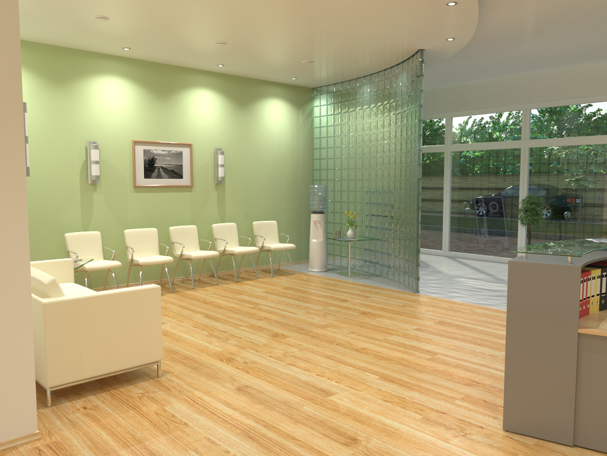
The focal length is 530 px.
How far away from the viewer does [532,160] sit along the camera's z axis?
31.9ft

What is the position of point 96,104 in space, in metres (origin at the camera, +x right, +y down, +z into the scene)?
(-2.89, -1.72, 7.34)

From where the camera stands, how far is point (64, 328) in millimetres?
3677

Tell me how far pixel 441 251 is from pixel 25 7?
28.5ft

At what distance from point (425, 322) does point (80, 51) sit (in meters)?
5.73

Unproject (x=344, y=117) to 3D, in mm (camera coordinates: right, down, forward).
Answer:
(730, -1978, 9456)

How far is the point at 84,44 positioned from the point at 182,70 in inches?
64.1

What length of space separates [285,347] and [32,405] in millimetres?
2323

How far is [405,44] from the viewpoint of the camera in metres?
6.86

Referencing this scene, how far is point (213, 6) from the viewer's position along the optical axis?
17.7ft

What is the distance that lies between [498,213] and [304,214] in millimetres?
3786

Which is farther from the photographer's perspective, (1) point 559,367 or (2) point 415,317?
(2) point 415,317

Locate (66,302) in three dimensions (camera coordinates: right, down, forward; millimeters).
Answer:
(-1657, 519, 3669)

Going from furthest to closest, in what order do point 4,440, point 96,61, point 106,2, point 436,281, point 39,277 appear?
1. point 436,281
2. point 96,61
3. point 106,2
4. point 39,277
5. point 4,440

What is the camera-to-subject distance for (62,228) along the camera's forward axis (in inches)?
281

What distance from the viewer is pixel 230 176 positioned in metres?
8.93

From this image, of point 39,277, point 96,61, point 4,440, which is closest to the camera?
point 4,440

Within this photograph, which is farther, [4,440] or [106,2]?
[106,2]

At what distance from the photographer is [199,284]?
809 cm

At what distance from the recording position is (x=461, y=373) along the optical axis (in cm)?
430

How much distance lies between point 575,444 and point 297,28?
5.01 metres

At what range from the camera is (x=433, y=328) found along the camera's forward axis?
222 inches

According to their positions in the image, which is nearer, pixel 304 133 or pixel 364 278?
pixel 364 278
